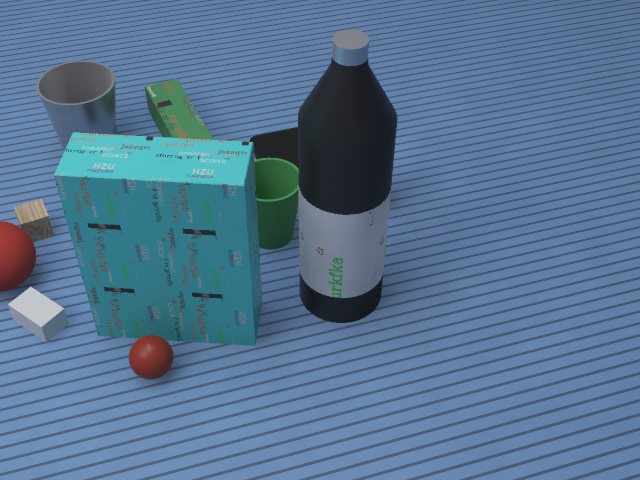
**how far away is the cube near [34, 220] from the camera in this shot
Measure in millimetres.**
948

**what is distance of the spot at [182, 62] to the camera
Measure in millimetres.**
1225

**The cup near [79, 89] is how far from the camera (millimetres)?**
1069

**How far off is the cup near [79, 89] from the bottle near [344, 185] (millimetres)?**
470

**Tell me the distance from the viewpoint to the bottle near [344, 185]. Measure in millimetres.**
755

